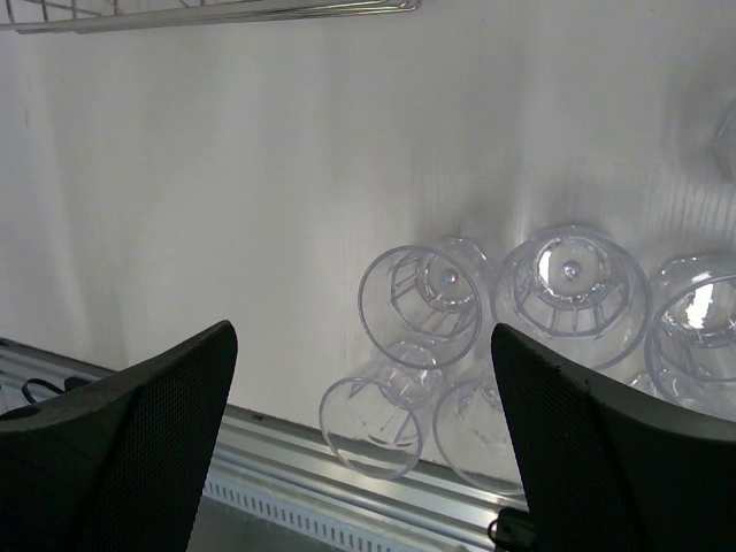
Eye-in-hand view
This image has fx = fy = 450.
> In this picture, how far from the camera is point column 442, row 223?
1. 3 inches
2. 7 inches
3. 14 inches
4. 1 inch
3
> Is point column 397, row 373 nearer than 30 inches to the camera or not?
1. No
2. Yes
2
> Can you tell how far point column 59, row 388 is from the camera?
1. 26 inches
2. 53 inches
1
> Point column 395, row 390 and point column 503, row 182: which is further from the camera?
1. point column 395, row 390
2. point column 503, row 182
1
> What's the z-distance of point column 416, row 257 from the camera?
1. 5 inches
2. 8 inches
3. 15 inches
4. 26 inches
3
